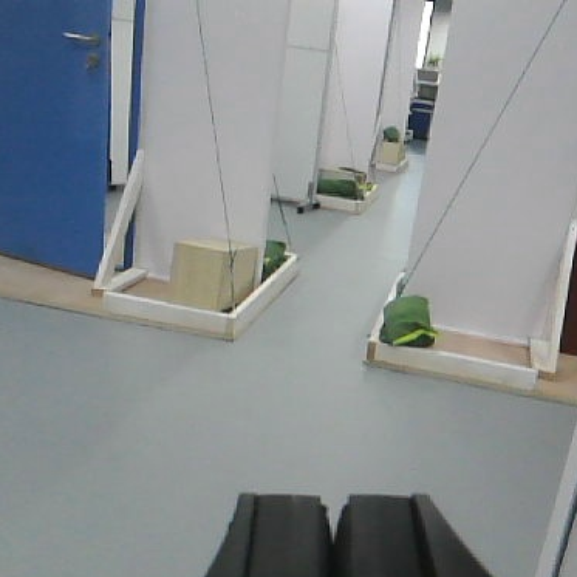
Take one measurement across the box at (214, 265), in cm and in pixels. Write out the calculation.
Real span ≈ 25.9 cm
Edges: (209, 308), (217, 240)
Apparent span = √((217 − 209)² + (308 − 240)²) = 68 px
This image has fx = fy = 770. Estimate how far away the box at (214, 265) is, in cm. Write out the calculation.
Depth = focal length × real span / apparent span = 770 × 25.9 / 68 = 293.3 cm
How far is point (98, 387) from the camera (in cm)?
234.0
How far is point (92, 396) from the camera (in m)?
2.279
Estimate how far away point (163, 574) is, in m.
1.561
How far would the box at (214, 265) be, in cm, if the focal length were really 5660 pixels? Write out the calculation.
Depth = focal length × real span / apparent span = 5660 × 25.9 / 68 = 2155.8 cm
